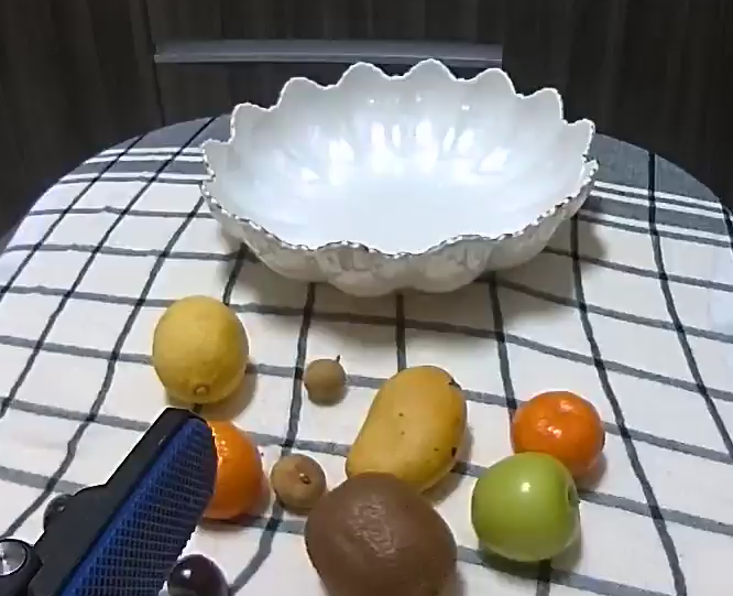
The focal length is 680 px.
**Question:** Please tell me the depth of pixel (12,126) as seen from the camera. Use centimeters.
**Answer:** Approximately 123.1 cm.

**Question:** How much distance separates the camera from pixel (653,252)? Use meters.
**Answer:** 0.456 m.

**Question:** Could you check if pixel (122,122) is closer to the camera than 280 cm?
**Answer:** yes

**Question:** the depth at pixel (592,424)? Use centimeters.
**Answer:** Approximately 30.4 cm.

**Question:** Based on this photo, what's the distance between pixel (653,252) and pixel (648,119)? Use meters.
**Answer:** I'd say 0.606 m.

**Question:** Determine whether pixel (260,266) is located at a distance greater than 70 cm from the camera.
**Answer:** no

